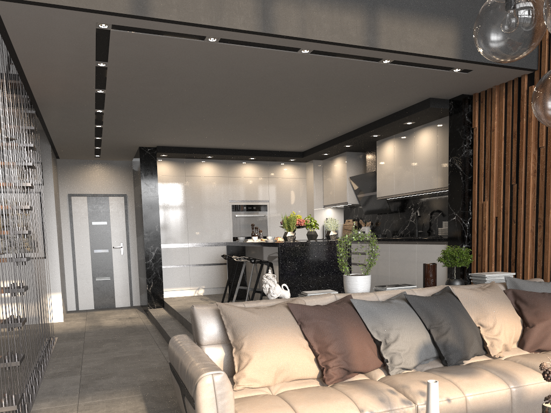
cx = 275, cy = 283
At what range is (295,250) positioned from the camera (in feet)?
17.2

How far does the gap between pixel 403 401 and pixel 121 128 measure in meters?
5.15

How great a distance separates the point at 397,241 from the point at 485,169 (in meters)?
1.55

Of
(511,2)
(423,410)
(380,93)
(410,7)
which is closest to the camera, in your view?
(511,2)

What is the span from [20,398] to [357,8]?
3.65 m

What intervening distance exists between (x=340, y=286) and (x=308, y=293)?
205 cm

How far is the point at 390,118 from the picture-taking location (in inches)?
224

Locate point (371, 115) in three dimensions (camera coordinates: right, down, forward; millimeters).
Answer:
(1161, -2030, 5695)

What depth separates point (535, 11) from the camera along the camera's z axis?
1.55 metres

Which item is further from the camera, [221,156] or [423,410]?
[221,156]

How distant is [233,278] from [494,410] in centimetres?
446

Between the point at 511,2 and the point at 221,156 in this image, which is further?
the point at 221,156

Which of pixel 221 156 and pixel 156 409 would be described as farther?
pixel 221 156

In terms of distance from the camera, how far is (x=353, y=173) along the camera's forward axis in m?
7.66

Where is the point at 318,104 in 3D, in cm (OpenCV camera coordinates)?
(47, -196, 514)

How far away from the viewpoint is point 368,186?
7241 mm

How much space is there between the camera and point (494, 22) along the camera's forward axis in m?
1.59

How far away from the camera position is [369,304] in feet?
9.89

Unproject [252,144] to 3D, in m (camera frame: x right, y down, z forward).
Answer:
(-0.36, -2.15, 7.33)

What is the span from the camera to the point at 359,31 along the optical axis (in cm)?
356

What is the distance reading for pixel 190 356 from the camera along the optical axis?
2462mm

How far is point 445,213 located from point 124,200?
5529mm

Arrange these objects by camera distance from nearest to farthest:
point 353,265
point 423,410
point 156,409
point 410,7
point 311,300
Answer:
point 423,410
point 311,300
point 156,409
point 410,7
point 353,265
